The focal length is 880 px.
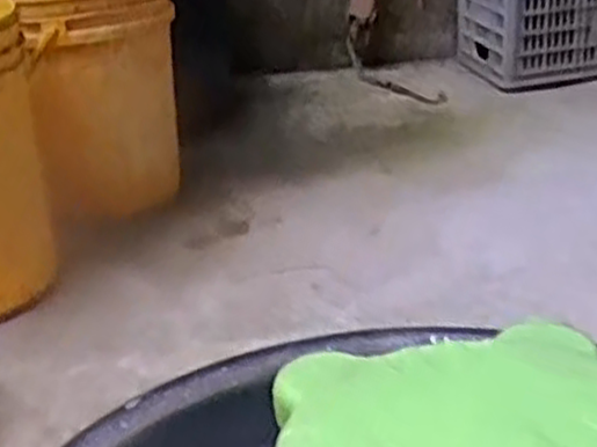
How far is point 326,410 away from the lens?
0.467 meters

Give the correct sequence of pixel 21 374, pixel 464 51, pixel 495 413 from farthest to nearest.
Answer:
pixel 464 51 > pixel 21 374 > pixel 495 413

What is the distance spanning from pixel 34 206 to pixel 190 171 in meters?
0.435

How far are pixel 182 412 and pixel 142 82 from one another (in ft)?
2.710

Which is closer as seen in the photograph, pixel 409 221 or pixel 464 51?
pixel 409 221

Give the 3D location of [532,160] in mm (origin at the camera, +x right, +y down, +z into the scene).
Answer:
(417, -112, 1613)

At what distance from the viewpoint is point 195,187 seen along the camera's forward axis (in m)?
1.452

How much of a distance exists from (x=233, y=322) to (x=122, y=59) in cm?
45.4

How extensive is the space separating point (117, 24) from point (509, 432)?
98.2 cm

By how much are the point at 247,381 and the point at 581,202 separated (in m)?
0.811

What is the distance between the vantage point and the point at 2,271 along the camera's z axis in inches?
43.35

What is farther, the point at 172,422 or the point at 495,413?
the point at 172,422

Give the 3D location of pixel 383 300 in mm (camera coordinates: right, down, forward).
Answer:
(113, 103, 1186)

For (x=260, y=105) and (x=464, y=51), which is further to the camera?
(x=464, y=51)

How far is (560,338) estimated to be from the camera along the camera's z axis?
20.73 inches

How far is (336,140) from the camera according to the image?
1.756 meters

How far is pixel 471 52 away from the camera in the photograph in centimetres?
207.5

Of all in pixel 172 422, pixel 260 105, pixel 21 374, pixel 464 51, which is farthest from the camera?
pixel 464 51

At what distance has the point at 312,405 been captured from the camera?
472mm

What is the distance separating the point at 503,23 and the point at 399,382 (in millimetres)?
1534

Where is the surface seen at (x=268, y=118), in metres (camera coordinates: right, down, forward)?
(-0.063, -0.215, 1.830)

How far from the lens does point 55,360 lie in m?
1.032

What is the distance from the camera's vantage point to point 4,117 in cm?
104.2
